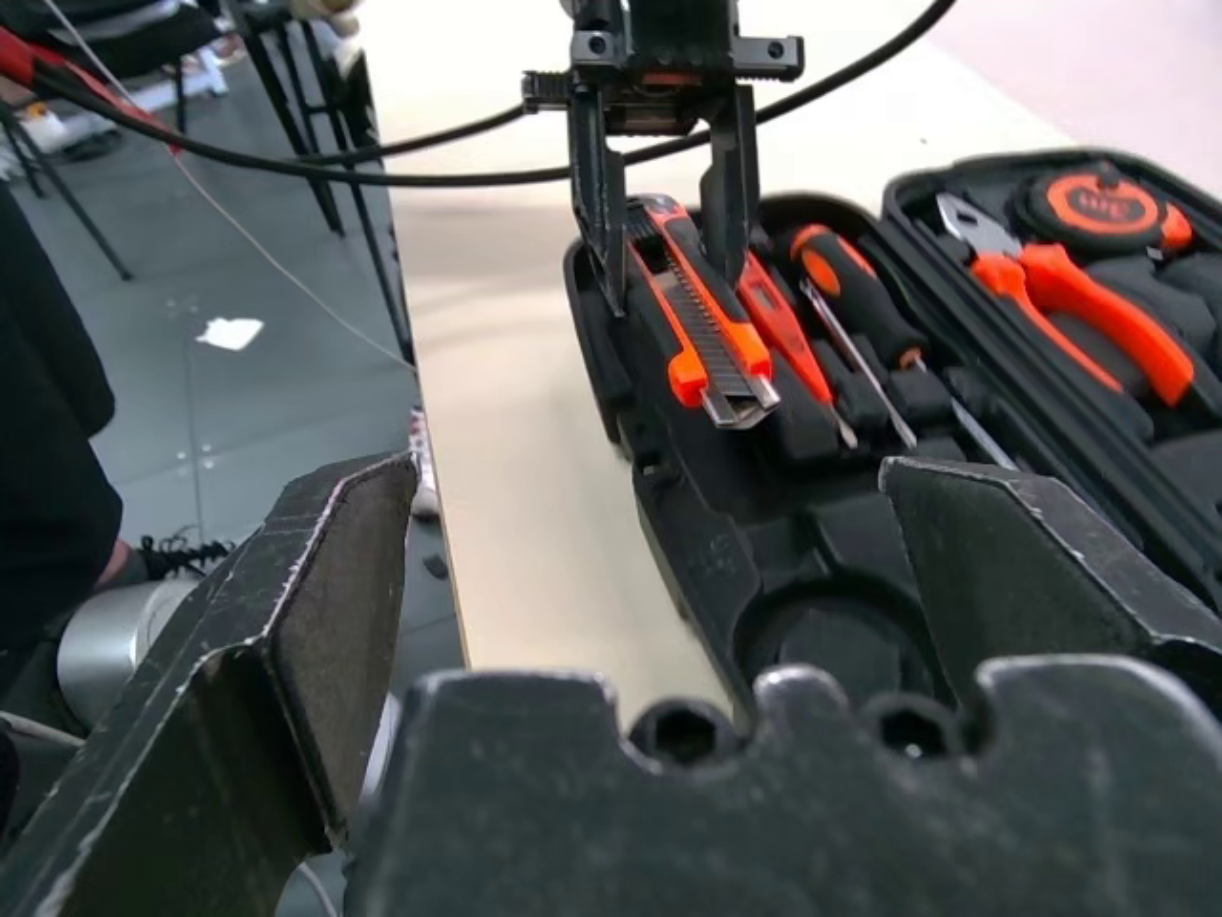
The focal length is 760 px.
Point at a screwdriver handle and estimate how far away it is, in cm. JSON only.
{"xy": [842, 276], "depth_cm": 30.6}
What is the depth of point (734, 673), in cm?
19.7
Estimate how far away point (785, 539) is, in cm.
23.1
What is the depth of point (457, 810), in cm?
4.4
